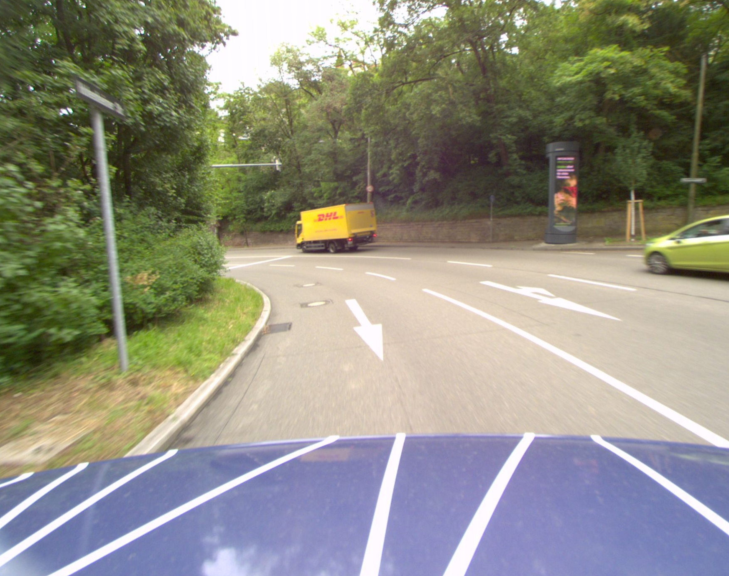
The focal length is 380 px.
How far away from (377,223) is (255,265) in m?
8.71

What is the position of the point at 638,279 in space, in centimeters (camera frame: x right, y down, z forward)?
(712, -21, 921)

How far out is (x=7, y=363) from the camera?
460 cm

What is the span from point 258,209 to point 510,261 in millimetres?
34352

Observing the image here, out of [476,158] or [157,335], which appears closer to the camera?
[157,335]

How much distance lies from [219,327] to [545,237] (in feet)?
63.7

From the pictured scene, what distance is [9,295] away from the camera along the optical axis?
3694 mm

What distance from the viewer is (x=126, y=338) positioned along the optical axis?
6.15 metres

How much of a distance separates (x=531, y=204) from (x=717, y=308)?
17.5 m

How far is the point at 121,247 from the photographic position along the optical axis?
6576 millimetres

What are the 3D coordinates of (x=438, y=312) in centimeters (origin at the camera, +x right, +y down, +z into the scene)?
(158, 49, 790)

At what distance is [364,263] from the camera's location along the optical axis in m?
20.0

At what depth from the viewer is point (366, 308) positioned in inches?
360

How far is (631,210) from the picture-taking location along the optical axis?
1852 cm

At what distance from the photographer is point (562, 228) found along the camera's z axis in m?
16.7

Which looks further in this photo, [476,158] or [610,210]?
[476,158]

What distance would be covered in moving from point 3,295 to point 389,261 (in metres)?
16.6

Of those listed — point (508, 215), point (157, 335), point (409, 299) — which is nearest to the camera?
point (157, 335)

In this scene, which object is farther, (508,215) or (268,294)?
(508,215)

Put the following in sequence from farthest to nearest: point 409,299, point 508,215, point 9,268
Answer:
point 508,215, point 409,299, point 9,268

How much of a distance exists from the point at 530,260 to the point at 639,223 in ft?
28.6

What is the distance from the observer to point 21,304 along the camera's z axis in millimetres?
4075

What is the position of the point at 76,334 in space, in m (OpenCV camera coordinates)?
(-3.32, 0.50, 4.90)
